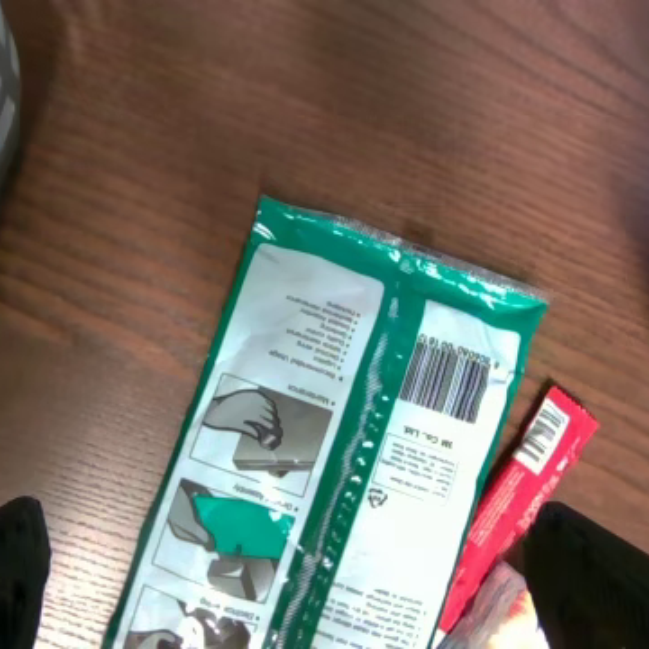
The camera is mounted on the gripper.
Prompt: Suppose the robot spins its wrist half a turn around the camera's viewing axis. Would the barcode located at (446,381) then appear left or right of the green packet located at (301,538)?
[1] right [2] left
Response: 2

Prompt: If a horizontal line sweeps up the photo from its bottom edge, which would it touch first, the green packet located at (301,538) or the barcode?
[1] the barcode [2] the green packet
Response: 2

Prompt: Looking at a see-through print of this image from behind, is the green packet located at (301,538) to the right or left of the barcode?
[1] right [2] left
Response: 1

